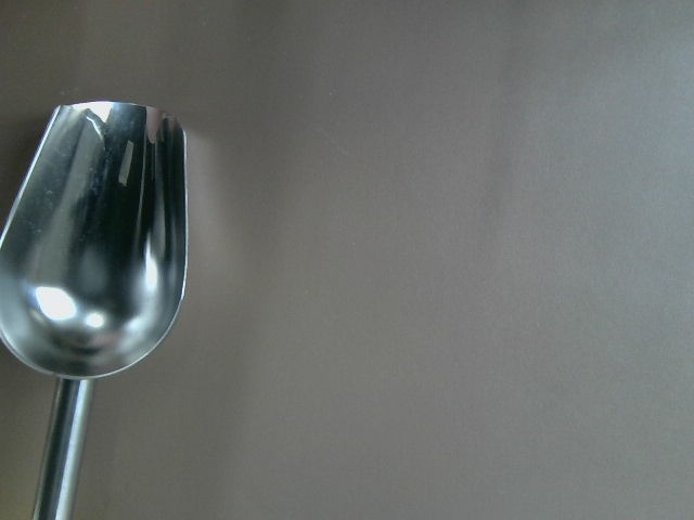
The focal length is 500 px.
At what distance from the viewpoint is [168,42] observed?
0.927 feet

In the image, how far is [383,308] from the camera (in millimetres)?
302

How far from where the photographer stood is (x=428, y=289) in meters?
0.302

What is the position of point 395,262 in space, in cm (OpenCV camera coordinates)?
(2.8, 0.3, 29.9)

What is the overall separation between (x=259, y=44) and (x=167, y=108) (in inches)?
2.52

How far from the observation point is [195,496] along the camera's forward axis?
31.1 centimetres

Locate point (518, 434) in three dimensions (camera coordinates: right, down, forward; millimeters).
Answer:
(106, 110, 313)

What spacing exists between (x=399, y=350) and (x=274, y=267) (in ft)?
0.298

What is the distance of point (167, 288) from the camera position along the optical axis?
0.900 ft

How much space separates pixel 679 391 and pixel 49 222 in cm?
38.3

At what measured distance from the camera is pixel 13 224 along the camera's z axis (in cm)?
25.7

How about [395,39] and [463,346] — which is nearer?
[395,39]

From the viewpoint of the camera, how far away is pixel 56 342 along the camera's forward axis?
26.1cm

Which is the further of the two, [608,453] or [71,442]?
[608,453]

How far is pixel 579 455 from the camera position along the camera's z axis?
316mm

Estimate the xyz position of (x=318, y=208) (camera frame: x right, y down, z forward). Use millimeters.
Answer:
(-18, -29, 295)

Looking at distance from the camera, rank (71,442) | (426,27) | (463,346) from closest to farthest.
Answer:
1. (71,442)
2. (426,27)
3. (463,346)

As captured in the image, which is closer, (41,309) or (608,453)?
(41,309)

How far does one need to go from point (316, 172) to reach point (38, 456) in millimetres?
242

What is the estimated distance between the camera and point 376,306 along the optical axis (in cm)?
30.2

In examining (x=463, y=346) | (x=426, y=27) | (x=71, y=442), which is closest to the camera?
(x=71, y=442)

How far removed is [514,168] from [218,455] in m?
0.250

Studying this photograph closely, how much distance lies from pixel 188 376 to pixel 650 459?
29.5 cm
